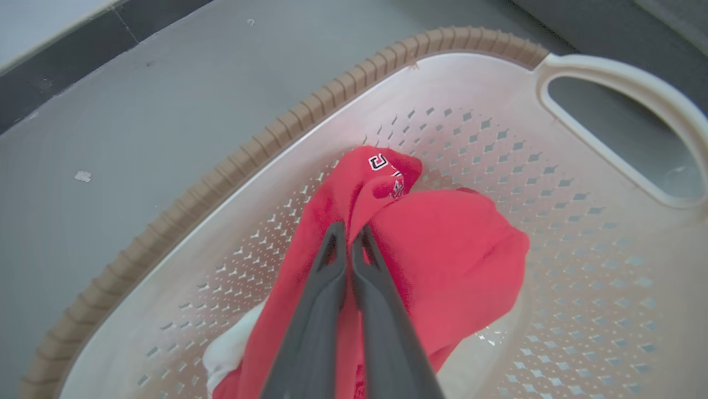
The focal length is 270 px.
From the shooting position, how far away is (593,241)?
0.544 feet

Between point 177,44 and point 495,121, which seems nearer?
point 495,121

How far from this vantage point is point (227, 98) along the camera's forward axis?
29.7 cm

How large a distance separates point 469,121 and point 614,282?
5.33 inches

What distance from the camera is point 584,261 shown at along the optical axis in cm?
17.4

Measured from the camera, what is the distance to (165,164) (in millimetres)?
267

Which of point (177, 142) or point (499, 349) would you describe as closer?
point (499, 349)

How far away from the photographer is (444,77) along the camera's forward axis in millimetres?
152

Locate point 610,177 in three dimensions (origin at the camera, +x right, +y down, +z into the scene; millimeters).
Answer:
(141, -9, 142)

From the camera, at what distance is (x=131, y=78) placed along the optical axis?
29.6cm

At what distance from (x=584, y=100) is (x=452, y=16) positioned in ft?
0.675

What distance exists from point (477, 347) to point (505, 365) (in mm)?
23

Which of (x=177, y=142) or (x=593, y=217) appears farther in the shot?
(x=177, y=142)

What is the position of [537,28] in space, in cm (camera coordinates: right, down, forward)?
(24.9, -22.6, 35.0)

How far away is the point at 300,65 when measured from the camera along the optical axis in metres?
0.319

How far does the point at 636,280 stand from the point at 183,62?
1.488 feet

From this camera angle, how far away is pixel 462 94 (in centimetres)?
16.2

